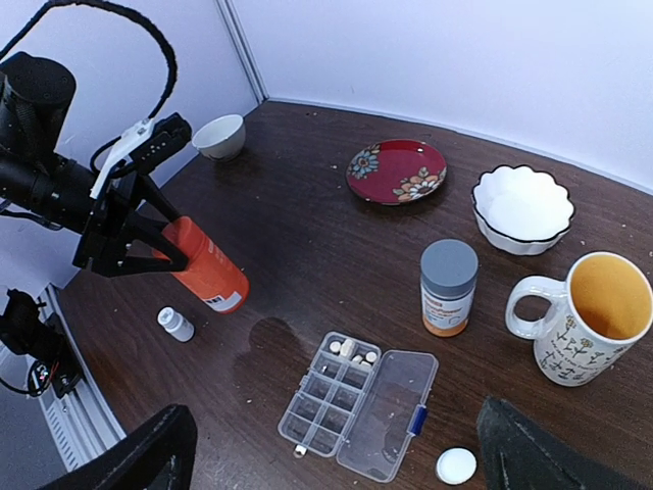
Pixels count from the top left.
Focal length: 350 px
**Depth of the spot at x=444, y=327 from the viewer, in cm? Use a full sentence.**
Relative to the camera, the spot at x=444, y=327 sits at a depth of 33.5 centimetres.

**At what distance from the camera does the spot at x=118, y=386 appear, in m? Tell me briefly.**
The depth of the spot at x=118, y=386 is 0.402 metres.

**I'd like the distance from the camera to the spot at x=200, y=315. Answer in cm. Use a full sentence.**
The distance from the camera to the spot at x=200, y=315 is 45.2 centimetres.

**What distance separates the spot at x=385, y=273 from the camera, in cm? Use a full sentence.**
The spot at x=385, y=273 lies at roughly 43.0 centimetres from the camera.

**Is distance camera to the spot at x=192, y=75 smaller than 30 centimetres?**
no

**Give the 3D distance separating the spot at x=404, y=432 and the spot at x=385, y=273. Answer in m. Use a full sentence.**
In the real scene, the spot at x=404, y=432 and the spot at x=385, y=273 are separated by 0.197 metres, point to point.

